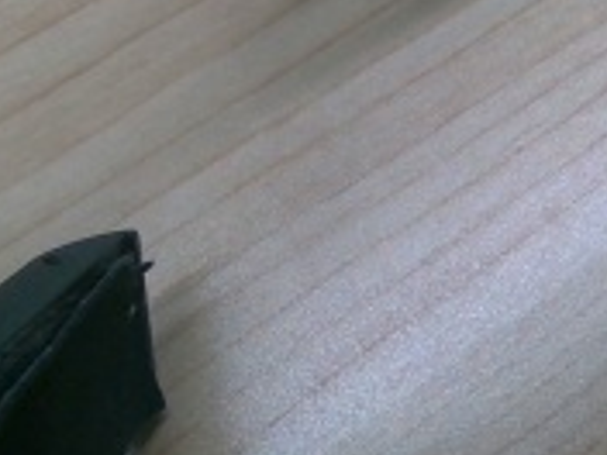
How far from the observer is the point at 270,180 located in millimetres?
116

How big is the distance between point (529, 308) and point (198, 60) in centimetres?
6.6

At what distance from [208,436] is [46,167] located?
50mm

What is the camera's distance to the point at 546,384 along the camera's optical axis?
9.9 centimetres

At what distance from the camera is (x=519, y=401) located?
99 mm

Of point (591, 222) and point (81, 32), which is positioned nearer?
point (591, 222)

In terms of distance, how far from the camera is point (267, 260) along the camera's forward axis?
11.2 cm

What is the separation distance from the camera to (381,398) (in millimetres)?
102

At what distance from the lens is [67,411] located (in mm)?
75

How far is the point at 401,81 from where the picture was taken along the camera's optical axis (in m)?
0.119

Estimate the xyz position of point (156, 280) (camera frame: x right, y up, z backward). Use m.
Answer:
(-0.021, -0.008, -0.113)

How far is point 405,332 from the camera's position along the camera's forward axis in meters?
0.105

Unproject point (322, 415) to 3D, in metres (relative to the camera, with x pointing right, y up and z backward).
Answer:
(0.003, -0.026, -0.103)

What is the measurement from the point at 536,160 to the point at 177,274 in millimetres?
56

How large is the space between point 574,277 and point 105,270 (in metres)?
0.063

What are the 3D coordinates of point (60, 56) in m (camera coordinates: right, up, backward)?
(-0.040, 0.028, -0.130)

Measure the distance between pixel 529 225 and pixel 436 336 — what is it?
0.021 meters

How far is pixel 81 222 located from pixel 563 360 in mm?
74

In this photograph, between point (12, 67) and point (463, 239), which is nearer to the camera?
point (463, 239)

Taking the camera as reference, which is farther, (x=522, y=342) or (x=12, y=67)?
(x=12, y=67)

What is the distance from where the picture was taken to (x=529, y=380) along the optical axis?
3.91 inches
